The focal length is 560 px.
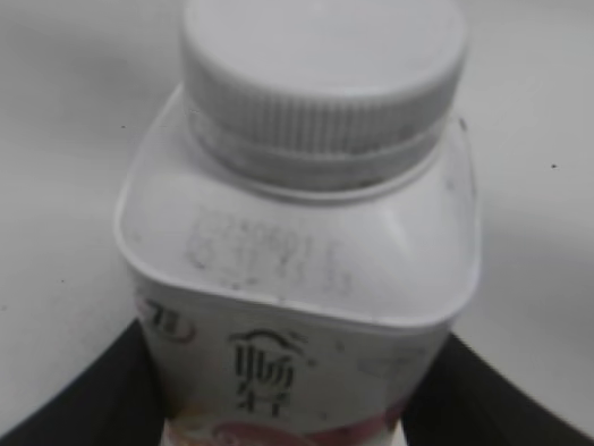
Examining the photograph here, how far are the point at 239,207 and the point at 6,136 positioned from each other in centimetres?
17.8

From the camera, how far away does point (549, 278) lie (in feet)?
0.612

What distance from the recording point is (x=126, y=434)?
0.091 meters

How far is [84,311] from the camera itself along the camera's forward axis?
0.565ft

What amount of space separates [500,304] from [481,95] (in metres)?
0.103

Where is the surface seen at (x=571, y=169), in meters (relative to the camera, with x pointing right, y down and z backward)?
(0.104, -0.021, -0.218)

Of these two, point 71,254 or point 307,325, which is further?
point 71,254

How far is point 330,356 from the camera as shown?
8.1 centimetres

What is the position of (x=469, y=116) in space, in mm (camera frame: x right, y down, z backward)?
(72, -44, -233)

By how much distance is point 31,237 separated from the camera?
0.617 feet

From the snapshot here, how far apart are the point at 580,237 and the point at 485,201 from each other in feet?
0.107

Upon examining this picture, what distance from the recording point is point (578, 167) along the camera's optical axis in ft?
0.716

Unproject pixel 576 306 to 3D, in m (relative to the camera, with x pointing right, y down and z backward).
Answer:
(0.086, 0.026, -0.180)

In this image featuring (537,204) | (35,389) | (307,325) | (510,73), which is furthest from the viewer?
(510,73)

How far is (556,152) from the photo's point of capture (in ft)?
0.732

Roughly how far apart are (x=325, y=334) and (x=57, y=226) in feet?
0.473

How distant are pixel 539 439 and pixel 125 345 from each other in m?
0.067

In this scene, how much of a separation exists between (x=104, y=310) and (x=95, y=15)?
17.0 centimetres

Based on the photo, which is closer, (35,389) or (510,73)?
(35,389)

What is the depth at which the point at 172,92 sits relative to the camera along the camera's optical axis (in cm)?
23.7

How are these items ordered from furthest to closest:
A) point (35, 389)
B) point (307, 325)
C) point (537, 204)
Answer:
point (537, 204) → point (35, 389) → point (307, 325)

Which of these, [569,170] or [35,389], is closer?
[35,389]

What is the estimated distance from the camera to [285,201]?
8.0 centimetres
